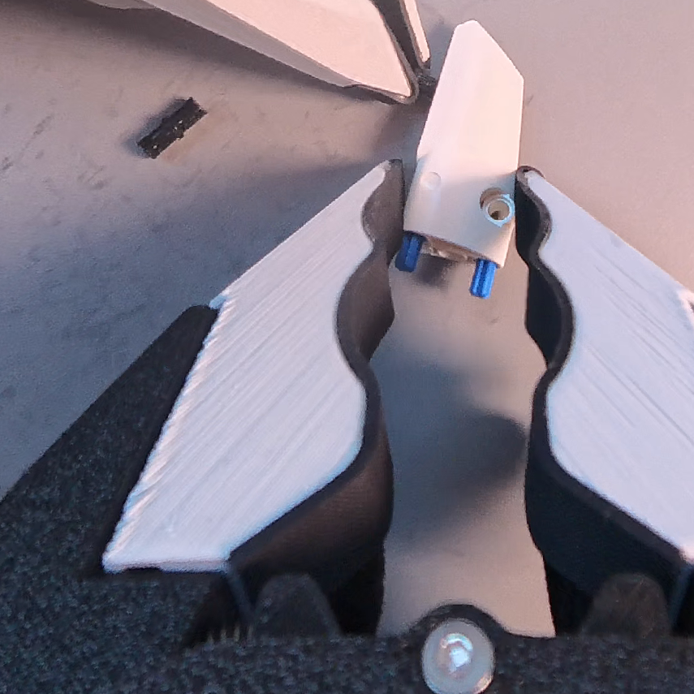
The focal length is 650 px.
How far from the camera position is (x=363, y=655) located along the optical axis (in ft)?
0.188

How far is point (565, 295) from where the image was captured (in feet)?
0.304

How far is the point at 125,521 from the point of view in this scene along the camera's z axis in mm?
75

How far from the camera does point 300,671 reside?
5.7cm

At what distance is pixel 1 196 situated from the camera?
0.526 ft

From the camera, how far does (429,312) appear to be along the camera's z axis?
0.153 meters

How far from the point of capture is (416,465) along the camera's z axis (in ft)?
0.511

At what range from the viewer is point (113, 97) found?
156mm

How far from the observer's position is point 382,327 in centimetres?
10.9
